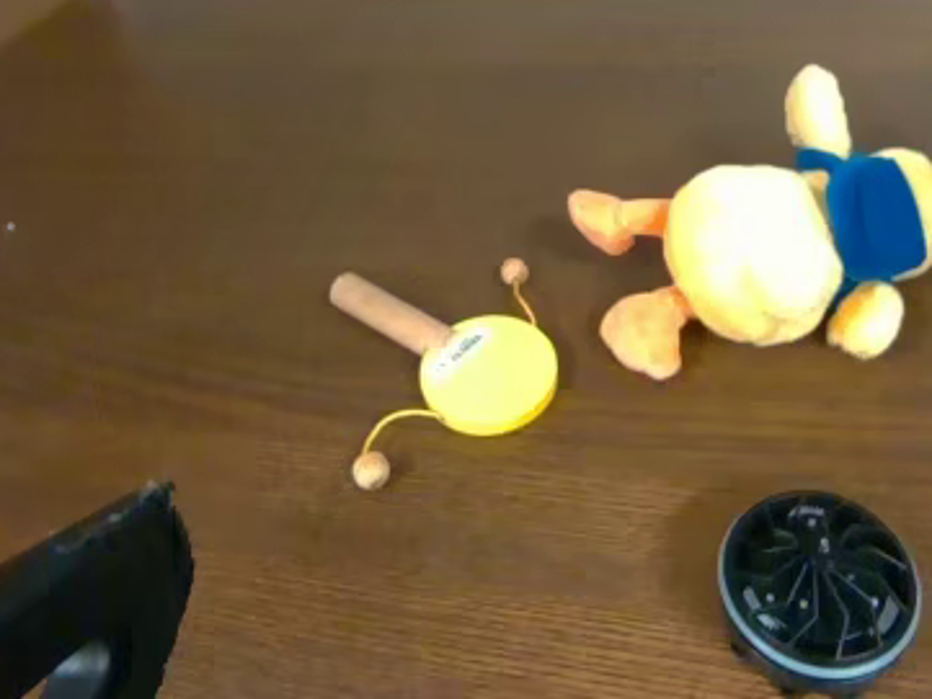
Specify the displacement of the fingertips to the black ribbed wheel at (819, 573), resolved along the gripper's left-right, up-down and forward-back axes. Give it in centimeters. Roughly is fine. right by 6 cm; down by 10 cm; forward by 9 cm
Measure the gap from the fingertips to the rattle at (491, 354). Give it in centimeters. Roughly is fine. 22 cm
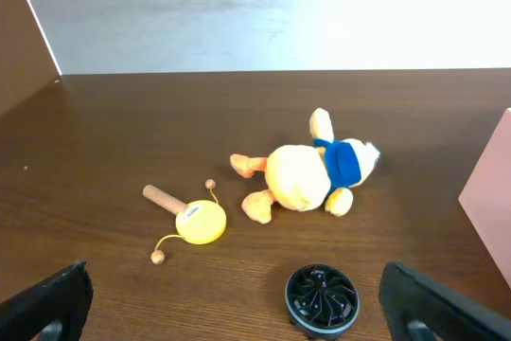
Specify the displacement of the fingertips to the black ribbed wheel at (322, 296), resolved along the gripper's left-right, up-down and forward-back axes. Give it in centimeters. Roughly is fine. right by 6 cm; down by 10 cm; forward by 9 cm
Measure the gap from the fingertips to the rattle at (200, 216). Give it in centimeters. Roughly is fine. 22 cm
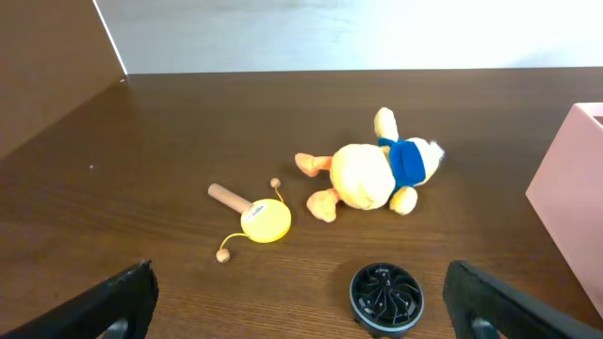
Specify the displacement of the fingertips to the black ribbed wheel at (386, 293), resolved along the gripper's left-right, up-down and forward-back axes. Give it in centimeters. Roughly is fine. right by 6 cm; down by 10 cm; forward by 9 cm
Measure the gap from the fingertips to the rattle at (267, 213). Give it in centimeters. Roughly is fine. 22 cm
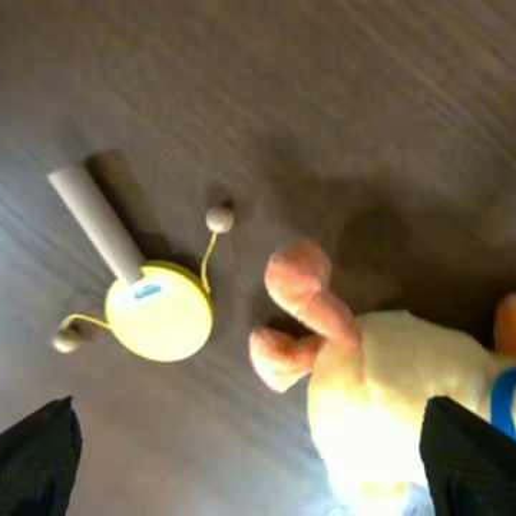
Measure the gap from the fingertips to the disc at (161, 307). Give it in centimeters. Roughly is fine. 13 cm
